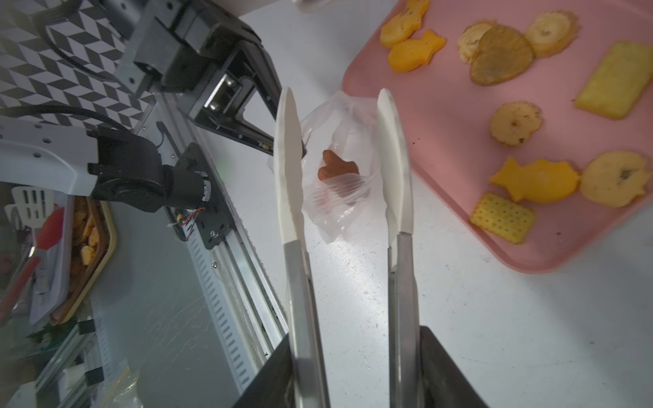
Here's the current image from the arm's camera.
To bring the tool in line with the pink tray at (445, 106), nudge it right.
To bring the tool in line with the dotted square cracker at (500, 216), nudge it right.
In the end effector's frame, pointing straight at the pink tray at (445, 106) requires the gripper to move up.
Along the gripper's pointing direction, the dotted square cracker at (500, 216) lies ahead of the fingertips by 13 centimeters.
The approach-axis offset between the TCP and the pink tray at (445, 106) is 21 centimeters.
